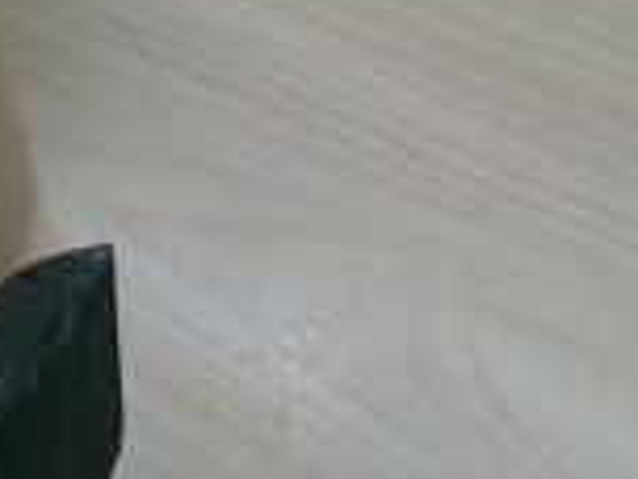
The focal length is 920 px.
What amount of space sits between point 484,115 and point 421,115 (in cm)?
1.7

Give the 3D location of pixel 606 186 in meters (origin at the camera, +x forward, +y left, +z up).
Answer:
(0.233, -0.073, 0.013)

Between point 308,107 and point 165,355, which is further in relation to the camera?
point 308,107

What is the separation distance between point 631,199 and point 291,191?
0.282ft

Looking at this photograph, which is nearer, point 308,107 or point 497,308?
point 497,308

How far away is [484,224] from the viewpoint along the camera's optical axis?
224 mm

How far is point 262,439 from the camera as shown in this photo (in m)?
0.188

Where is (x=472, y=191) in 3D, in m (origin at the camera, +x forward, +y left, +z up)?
(0.231, -0.039, 0.012)

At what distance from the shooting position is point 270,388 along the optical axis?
0.196 m

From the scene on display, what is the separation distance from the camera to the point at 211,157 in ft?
0.772

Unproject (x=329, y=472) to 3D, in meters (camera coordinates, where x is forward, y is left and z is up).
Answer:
(0.185, -0.002, -0.047)

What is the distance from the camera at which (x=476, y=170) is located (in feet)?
0.771

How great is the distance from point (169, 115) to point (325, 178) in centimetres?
4.6

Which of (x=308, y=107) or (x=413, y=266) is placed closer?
(x=413, y=266)

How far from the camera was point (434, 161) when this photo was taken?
23.7 centimetres

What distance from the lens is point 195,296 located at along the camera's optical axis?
20.9cm

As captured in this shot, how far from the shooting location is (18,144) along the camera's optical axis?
21.0 cm

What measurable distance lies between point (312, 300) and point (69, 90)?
0.094 metres

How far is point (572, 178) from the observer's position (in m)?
0.235

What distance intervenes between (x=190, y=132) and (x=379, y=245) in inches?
2.37
